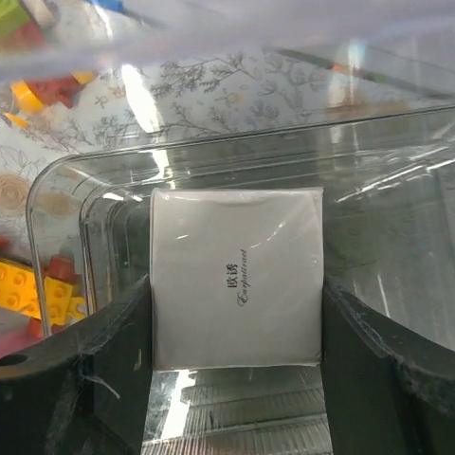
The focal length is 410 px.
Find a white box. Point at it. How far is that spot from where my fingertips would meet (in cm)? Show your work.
Where the fingertips would meet: pixel (237, 282), depth ≈ 14.9 cm
White box: pixel (234, 237), depth ≈ 13.0 cm
Forward = object depth − fingertip depth = 13.0 − 14.9 = -1.9 cm
Right of the fingertips ≈ -0.1 cm
Down from the fingertips ≈ -1.7 cm
Total distance = √(forward² + right² + down²) = √((-1.9)² + (-0.1)² + (-1.7)²) = 2.6 cm
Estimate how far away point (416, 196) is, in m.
0.347
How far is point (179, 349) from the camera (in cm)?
12.8
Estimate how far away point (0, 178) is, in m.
0.338
